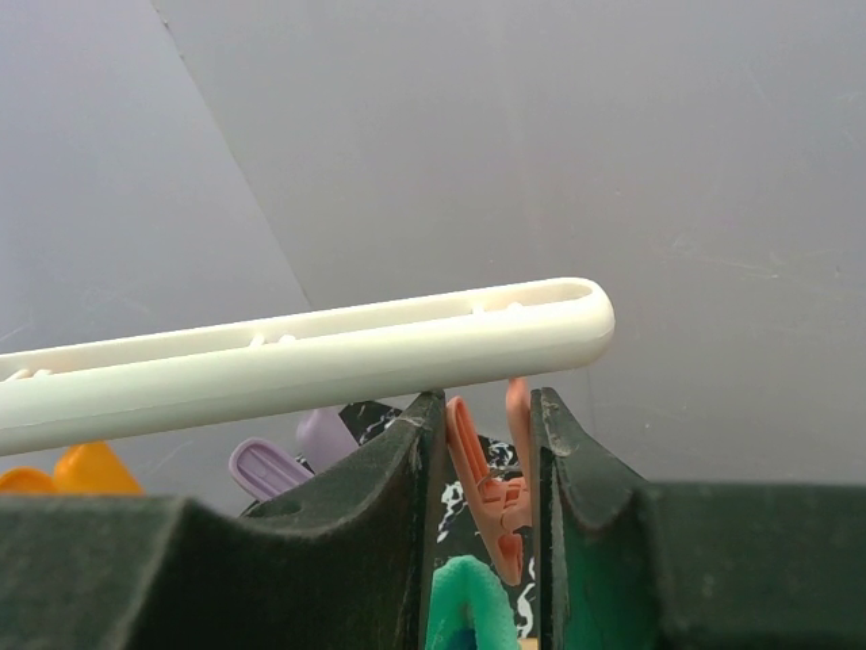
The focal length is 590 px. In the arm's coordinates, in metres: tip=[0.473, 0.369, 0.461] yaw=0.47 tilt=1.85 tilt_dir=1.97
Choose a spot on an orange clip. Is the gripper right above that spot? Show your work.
Orange clip: at (494, 497)
Going straight down, the gripper lands at: (487, 400)
Offset right in the picture ≈ -0.005 m
Offset up in the picture ≈ -0.010 m
Picture right, in the arm's axes = (cos(yaw), sin(yaw)) = (cos(0.47), sin(0.47)) = (0.892, 0.453)
Picture up, in the arm's axes = (-sin(yaw), cos(yaw)) = (-0.453, 0.892)
Move = offset right × picture right + offset up × picture up = -0.005 × (0.892, 0.453) + (-0.010) × (-0.453, 0.892) = (0.000, -0.011) m
Target = tip + move = (0.473, 0.369) + (0.000, -0.011) = (0.473, 0.358) m
Distance to move = √(0.000² + (-0.011)²) = 0.011 m
Lined up (within 0.02 m)? 0.011 < 0.02, so yes
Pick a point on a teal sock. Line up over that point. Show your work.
Teal sock: at (471, 599)
Going straight down, the gripper lands at: (487, 400)
Offset right in the picture ≈ -0.022 m
Offset up in the picture ≈ -0.012 m
Picture right, in the arm's axes = (cos(yaw), sin(yaw)) = (cos(0.47), sin(0.47)) = (0.892, 0.453)
Picture up, in the arm's axes = (-sin(yaw), cos(yaw)) = (-0.453, 0.892)
Move = offset right × picture right + offset up × picture up = -0.022 × (0.892, 0.453) + (-0.012) × (-0.453, 0.892) = (-0.014, -0.021) m
Target = tip + move = (0.473, 0.369) + (-0.014, -0.021) = (0.459, 0.348) m
Distance to move = √((-0.014)² + (-0.021)²) = 0.025 m
Lined up before the move (within 0.02 m)? 0.025 ≥ 0.02, so no
